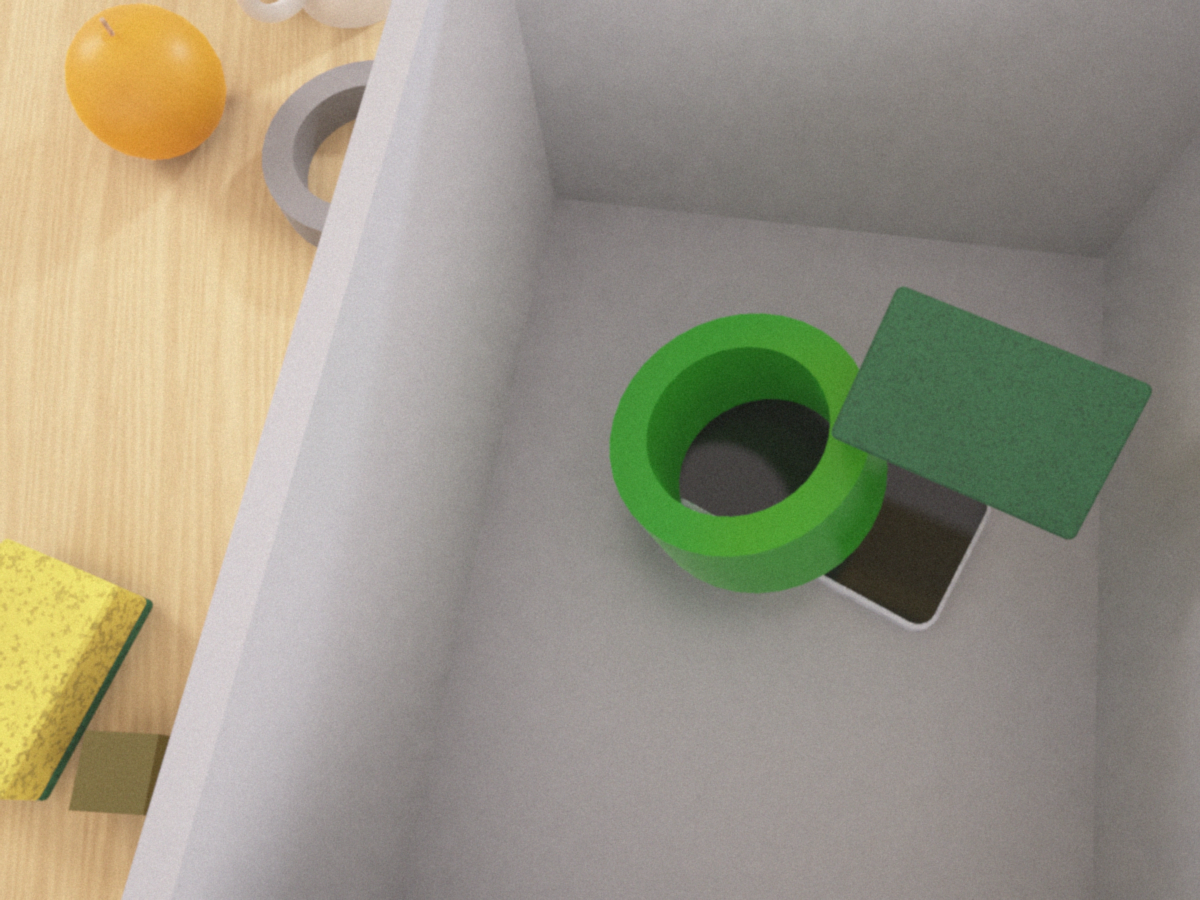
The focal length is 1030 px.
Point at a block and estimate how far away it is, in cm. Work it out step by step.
Position in the image: (118, 772)
Edge pixels: (116, 813), (121, 732)
Apparent size = √((121 − 116)² + (813 − 732)²) = 81 px
True size ≈ 3.2 cm
Distance from the camera = focal length × true size / apparent size = 1030 × 3.2 / 81 = 40.7 cm
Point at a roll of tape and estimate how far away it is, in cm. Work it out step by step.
Position in the image: (717, 385)
Edge pixels: (705, 323), (785, 589)
Apparent size = √((785 − 705)² + (589 − 323)²) = 278 px
True size ≈ 11.7 cm
Distance from the camera = focal length × true size / apparent size = 1030 × 11.7 / 278 = 43.3 cm
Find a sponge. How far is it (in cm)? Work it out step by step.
Position in the image: (990, 412)
Edge pixels: (865, 356), (1113, 464)
Apparent size = √((1113 − 865)² + (464 − 356)²) = 270 px
True size ≈ 8.9 cm
Distance from the camera = focal length × true size / apparent size = 1030 × 8.9 / 270 = 34.0 cm
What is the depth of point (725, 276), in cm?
52.0
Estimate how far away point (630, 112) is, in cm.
46.6
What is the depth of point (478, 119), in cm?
38.6
